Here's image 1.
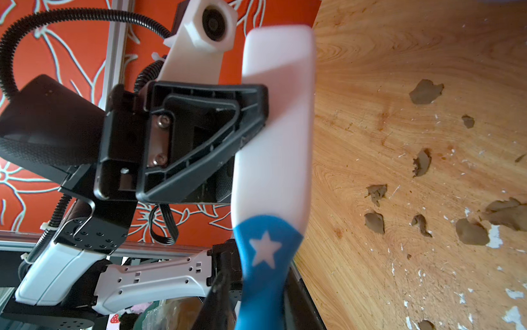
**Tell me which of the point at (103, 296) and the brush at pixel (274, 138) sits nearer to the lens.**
brush at pixel (274, 138)

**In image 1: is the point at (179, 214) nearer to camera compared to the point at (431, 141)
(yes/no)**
no

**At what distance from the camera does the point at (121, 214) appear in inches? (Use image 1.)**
8.8

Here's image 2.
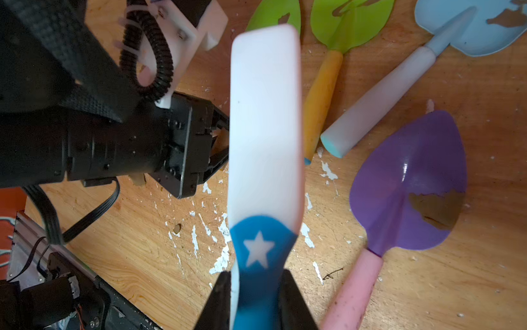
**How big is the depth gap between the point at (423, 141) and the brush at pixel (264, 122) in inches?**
3.8

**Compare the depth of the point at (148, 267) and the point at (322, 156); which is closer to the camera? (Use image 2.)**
point at (322, 156)

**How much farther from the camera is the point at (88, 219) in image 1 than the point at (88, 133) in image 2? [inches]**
3.6

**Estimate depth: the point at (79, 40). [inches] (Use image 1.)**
17.7

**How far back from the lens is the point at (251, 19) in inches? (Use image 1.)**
21.2

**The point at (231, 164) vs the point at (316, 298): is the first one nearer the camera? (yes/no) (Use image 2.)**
yes

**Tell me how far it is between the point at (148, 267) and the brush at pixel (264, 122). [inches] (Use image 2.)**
12.9

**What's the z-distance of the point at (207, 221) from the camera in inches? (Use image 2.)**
10.6

